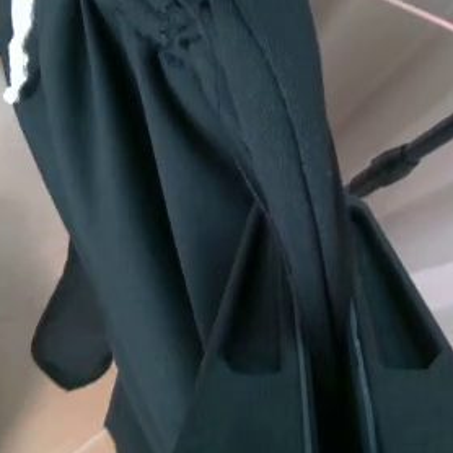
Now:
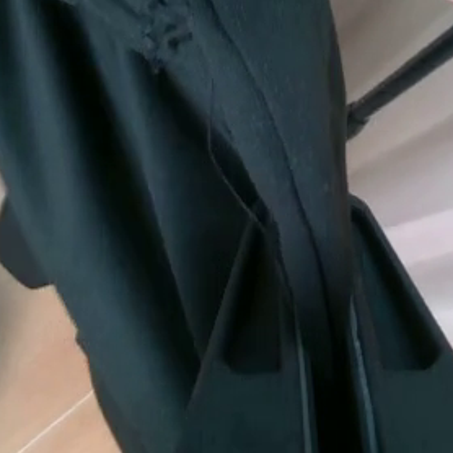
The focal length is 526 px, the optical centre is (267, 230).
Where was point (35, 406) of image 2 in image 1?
[72, 425]
